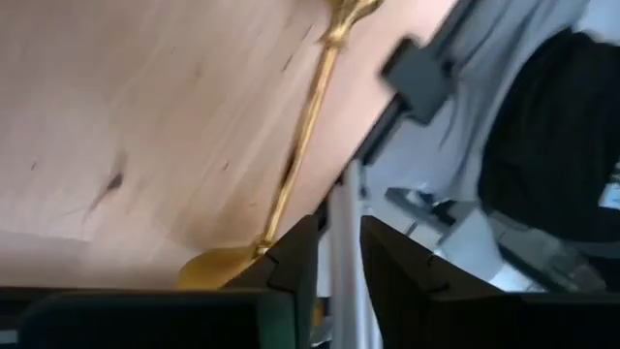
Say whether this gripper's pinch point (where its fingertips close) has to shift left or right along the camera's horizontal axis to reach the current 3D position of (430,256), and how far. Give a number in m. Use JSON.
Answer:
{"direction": "right", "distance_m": 0.018}

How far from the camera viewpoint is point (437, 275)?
0.064 metres

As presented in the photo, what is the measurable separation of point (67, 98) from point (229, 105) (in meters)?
0.055

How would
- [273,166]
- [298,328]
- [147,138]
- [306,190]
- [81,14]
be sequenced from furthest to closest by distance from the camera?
[306,190] > [273,166] > [147,138] > [81,14] > [298,328]

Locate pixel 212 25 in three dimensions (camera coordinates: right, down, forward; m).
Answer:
(-0.037, -0.056, 0.115)

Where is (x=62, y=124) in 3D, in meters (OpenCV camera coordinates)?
(-0.085, -0.018, 0.105)

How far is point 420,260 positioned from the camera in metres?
0.071

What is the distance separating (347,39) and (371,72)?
0.086ft

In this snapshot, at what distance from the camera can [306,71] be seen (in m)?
0.145

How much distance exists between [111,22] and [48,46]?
0.063 feet

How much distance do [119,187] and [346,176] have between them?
12.2 centimetres

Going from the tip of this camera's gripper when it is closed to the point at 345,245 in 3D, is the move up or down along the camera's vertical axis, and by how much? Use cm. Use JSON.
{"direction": "down", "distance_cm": 2.1}

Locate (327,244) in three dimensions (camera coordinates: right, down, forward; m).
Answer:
(0.010, 0.042, 0.197)

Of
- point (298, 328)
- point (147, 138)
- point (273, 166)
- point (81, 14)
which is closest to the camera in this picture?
point (298, 328)

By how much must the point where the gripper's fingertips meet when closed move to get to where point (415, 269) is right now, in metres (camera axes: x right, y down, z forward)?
(0.012, 0.001, -0.043)

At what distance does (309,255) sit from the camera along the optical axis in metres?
0.075

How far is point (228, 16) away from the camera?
0.380 ft

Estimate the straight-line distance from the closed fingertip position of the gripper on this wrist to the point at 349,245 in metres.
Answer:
0.077

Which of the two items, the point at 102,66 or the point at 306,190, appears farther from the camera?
the point at 306,190

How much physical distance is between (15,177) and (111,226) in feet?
0.119

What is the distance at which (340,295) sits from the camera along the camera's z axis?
0.177m

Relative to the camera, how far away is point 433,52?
0.183m

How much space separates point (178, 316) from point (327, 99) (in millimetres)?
138

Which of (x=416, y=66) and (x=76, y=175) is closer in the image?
(x=76, y=175)

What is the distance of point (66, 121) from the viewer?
10.5cm

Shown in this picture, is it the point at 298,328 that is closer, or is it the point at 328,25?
the point at 298,328

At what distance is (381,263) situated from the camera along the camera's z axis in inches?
3.26
